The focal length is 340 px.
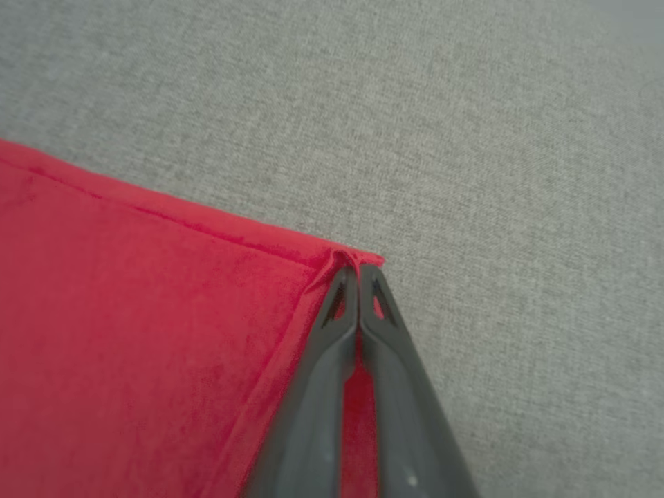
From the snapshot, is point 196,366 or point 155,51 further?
point 155,51

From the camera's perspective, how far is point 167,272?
0.096 m

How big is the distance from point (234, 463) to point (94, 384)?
4.1 centimetres

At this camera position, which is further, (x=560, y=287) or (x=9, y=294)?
(x=560, y=287)

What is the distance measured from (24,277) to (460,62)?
6.64 inches

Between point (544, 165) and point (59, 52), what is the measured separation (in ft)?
0.589

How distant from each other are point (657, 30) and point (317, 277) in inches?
10.03

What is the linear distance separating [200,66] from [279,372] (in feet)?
0.345

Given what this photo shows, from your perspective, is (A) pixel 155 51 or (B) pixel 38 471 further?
(A) pixel 155 51

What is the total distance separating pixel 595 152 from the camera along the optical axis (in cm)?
14.0

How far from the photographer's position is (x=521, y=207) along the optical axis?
0.124 m

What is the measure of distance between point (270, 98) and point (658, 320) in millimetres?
166

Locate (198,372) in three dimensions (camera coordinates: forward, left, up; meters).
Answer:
(0.091, 0.035, -0.033)

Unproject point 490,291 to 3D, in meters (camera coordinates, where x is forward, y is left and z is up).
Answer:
(0.113, -0.053, -0.014)

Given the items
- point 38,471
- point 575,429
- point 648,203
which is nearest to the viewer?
point 38,471

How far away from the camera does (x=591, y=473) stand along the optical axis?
0.103 meters

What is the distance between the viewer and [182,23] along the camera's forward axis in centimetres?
12.3

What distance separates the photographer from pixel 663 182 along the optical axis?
0.468 ft

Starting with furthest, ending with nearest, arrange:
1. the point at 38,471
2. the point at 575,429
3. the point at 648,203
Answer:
the point at 648,203, the point at 575,429, the point at 38,471

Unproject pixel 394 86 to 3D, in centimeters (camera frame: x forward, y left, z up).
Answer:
(13.0, -2.4, 6.3)

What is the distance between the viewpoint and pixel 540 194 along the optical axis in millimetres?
128

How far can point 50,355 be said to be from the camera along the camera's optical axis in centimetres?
8.6

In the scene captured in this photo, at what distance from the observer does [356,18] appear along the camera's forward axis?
0.455ft
